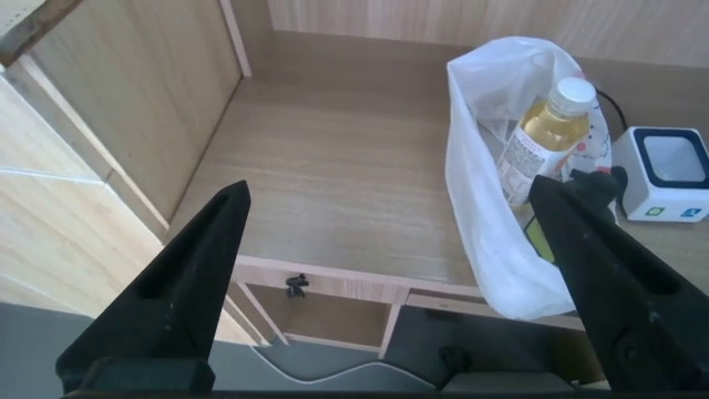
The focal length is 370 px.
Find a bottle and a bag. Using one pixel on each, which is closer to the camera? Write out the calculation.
Bottle: pixel (552, 128), depth ~ 36.8 cm
Bag: pixel (503, 75), depth ~ 50.4 cm
Depths: 36.8 < 50.4
Answer: bottle
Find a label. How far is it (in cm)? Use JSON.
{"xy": [527, 161], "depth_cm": 40.5}
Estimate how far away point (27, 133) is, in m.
0.316
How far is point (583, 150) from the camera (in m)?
0.458
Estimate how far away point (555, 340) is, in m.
1.040
